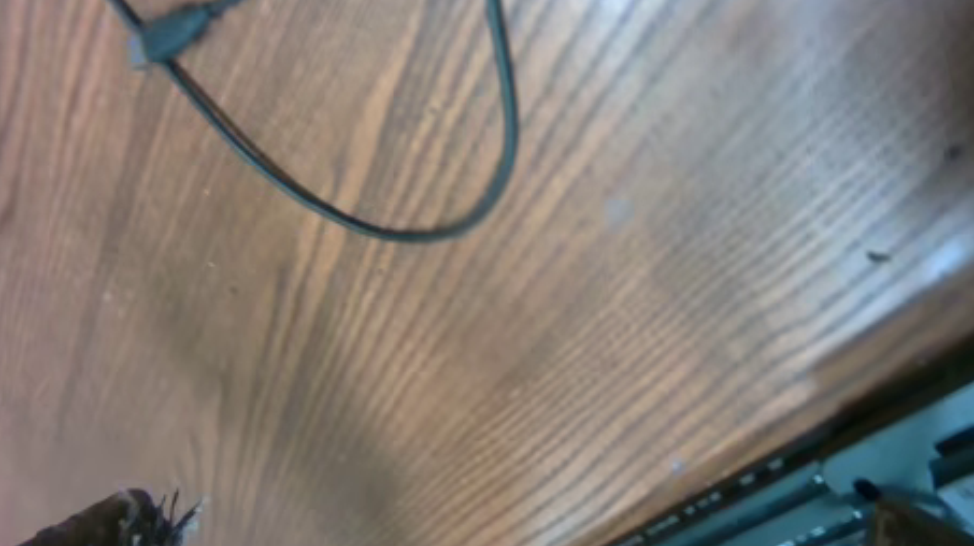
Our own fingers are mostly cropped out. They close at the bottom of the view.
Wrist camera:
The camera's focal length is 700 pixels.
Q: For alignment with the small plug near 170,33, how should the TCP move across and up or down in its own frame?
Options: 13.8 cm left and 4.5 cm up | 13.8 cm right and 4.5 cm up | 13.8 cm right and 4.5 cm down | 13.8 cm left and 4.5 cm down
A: 13.8 cm left and 4.5 cm up
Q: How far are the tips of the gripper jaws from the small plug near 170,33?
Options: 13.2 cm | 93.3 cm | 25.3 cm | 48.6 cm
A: 25.3 cm
